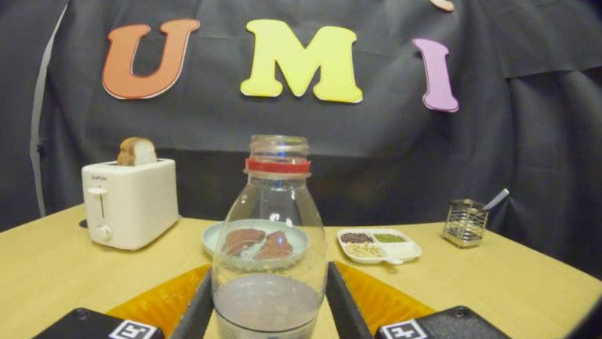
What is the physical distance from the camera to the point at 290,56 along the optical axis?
26.67 inches

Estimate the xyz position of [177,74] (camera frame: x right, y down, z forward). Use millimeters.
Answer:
(-335, -308, 609)

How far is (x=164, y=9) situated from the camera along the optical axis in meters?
0.586

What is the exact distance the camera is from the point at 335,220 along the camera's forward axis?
72.2 centimetres

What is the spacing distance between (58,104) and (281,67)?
0.736 metres

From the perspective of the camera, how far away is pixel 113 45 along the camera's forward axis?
0.551m

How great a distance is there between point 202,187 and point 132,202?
317mm

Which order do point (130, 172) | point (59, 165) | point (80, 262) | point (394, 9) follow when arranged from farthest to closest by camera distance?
point (394, 9), point (59, 165), point (130, 172), point (80, 262)

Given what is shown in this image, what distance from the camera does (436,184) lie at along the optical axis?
800 millimetres

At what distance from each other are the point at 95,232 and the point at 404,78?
0.927 m

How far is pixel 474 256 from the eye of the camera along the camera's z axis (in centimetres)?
34.9

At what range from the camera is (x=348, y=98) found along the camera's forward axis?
2.343 ft

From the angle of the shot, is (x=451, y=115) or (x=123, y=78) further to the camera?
(x=451, y=115)

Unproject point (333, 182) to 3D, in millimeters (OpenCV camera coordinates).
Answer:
(92, 41, 714)

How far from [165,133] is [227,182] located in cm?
23.0

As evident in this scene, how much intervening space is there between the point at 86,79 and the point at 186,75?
1.151 feet

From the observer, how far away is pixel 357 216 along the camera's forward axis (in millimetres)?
737

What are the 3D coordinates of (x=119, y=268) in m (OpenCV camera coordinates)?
(-0.226, 0.147, 0.243)

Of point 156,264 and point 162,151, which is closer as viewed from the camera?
point 156,264

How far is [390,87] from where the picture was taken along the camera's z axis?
0.742 m

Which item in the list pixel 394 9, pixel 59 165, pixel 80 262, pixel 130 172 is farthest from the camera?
pixel 394 9

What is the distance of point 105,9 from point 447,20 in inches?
54.08

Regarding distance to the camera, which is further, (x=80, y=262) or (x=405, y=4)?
(x=405, y=4)
